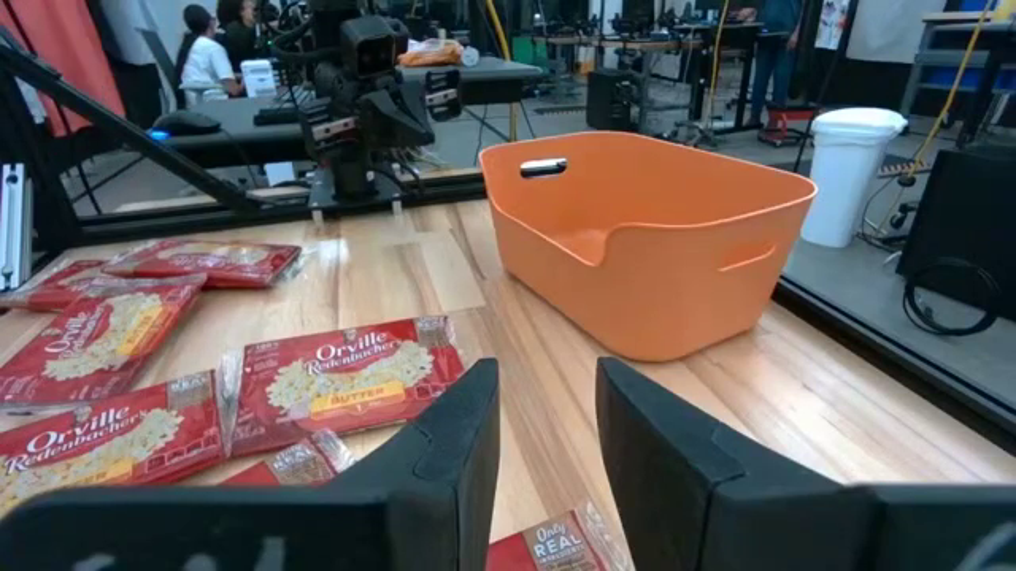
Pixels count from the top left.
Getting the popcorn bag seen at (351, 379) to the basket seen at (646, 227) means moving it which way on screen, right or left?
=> right
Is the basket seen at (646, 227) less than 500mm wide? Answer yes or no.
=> yes
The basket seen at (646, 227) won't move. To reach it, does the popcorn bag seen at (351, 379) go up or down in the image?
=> up
